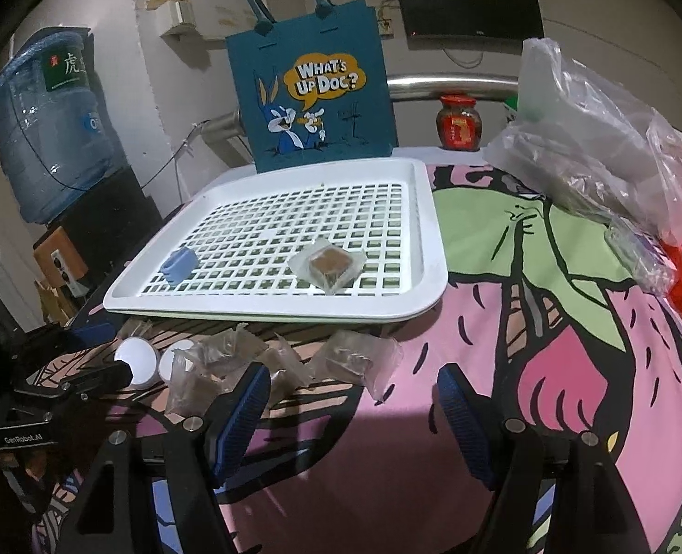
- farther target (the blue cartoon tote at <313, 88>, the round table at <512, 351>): the blue cartoon tote
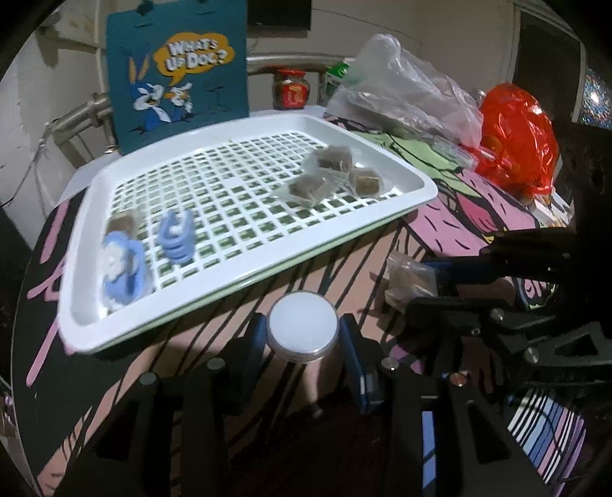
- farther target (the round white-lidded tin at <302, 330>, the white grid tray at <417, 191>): the white grid tray
